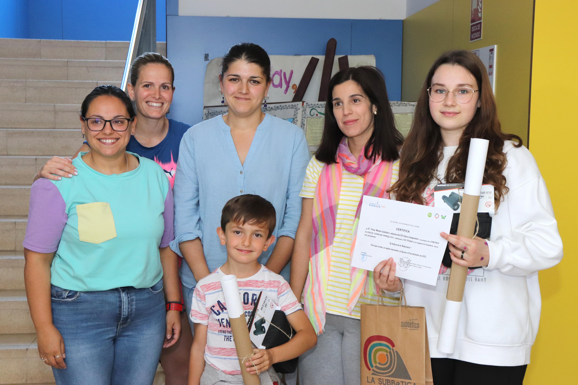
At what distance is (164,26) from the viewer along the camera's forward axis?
8141mm

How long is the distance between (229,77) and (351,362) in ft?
3.97

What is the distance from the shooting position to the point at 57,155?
317 cm

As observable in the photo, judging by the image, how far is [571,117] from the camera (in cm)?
256

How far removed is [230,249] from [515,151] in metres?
0.99

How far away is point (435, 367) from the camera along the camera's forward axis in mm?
1507

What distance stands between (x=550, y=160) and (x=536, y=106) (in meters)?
0.31

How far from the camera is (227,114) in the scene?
2.11 m

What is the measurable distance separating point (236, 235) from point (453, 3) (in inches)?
113

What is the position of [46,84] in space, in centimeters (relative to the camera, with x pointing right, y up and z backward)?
(-254, 113, -490)

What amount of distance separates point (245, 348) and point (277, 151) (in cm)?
90

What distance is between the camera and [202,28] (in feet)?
14.7

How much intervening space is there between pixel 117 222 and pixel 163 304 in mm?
405

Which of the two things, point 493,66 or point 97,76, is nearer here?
point 493,66

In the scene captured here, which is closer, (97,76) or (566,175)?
(566,175)

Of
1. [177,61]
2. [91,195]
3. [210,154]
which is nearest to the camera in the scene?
[91,195]

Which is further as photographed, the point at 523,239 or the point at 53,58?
the point at 53,58

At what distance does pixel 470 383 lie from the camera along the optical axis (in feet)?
4.69

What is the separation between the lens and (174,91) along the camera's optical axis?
8.95 ft

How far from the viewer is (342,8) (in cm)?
462

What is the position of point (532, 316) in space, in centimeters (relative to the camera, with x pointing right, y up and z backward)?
(76, -39, -146)

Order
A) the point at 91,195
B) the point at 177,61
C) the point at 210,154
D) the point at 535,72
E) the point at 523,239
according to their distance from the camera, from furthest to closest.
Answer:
the point at 177,61, the point at 535,72, the point at 210,154, the point at 91,195, the point at 523,239

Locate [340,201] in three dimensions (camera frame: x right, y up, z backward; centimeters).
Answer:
(20, -3, -179)
